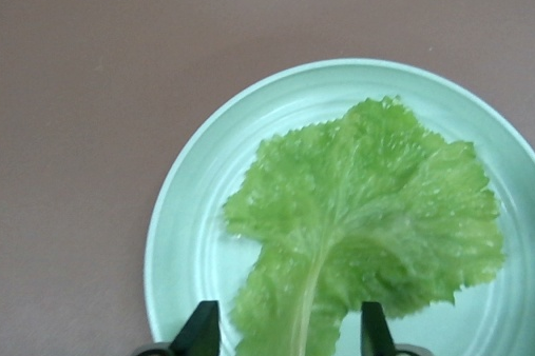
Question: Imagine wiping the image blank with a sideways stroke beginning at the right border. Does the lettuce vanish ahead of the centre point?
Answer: yes

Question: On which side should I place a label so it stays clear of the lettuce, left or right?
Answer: left

